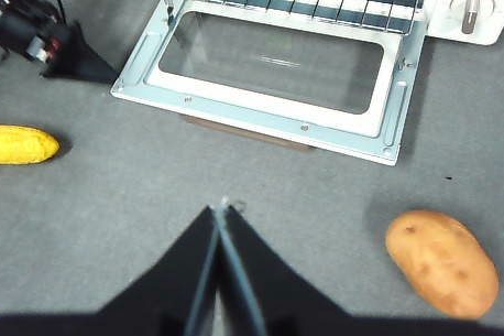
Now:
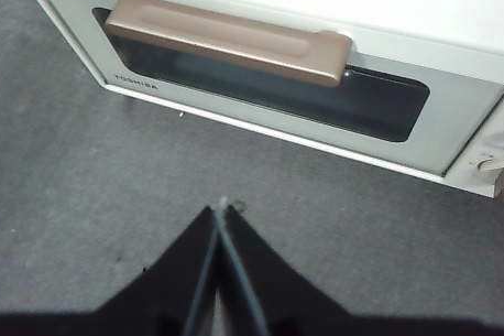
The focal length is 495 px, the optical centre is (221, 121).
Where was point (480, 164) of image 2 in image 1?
[451, 3]
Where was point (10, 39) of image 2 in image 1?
out of view
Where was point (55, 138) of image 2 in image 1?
[130, 33]
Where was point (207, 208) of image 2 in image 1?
on the gripper
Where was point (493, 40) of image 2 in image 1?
out of view
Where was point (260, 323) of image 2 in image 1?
on the gripper
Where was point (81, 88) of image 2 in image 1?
out of view
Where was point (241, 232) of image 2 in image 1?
on the gripper
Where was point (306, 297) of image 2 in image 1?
on the gripper
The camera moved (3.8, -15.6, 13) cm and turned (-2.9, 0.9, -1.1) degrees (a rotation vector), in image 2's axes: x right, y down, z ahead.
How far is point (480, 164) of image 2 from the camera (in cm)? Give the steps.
Match in image 1: (451, 3)
Lens distortion: small
With the camera's turn undone = (451, 3) rotated by (2.9, -0.9, 1.1) degrees = (447, -18)
Parallax in y = -18 - 164 = -182 px
Pixels from centre = -18 - 121 = -139 px
Depth = (focal length × move down - pixels from centre × move ahead) / parallax = (495 × (-15.6) - (-139) × 13) / (-182) = (-7722 - (-1807)) / (-182) = -5915 / (-182) = 32.5 cm
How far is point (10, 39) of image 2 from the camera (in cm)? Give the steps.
Match in image 1: out of view, so can't triangulate
Depth ≈ 52.5 cm
